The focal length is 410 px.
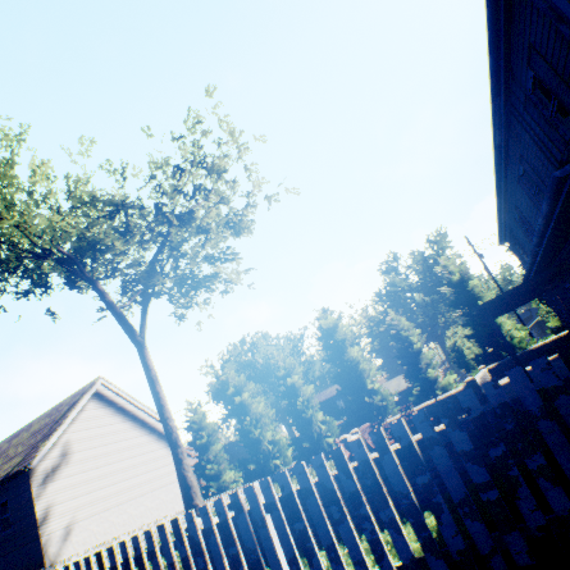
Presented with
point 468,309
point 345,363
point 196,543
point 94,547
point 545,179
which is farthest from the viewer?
point 345,363

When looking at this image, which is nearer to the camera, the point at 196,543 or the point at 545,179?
the point at 196,543

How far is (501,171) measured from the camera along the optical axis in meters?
14.2

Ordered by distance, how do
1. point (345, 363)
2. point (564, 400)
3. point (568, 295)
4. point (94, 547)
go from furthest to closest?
point (345, 363)
point (94, 547)
point (568, 295)
point (564, 400)

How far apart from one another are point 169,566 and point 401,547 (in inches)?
99.1

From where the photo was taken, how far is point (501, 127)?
1140 cm

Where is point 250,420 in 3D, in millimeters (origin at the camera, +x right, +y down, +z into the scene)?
(-3100, 12272, 37199)

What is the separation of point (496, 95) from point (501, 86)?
22cm

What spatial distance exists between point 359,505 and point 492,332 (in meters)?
29.5

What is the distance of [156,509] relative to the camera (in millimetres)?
26064

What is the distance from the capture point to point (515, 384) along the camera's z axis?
3104 millimetres

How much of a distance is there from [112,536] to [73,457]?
4776mm

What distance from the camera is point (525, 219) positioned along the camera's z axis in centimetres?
1603

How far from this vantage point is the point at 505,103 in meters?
10.3

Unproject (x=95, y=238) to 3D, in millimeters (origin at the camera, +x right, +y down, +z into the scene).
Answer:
(-10534, -2563, 23019)

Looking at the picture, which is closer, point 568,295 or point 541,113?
point 541,113

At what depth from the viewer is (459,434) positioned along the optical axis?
3.24 metres

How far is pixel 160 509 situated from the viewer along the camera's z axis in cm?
2628

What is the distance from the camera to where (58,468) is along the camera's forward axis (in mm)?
22525

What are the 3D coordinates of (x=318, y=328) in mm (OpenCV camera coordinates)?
(2853, 3708, 34821)

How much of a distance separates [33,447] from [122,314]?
1024cm

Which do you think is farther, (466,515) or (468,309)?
(468,309)

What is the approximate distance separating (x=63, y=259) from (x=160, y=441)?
14.5 metres
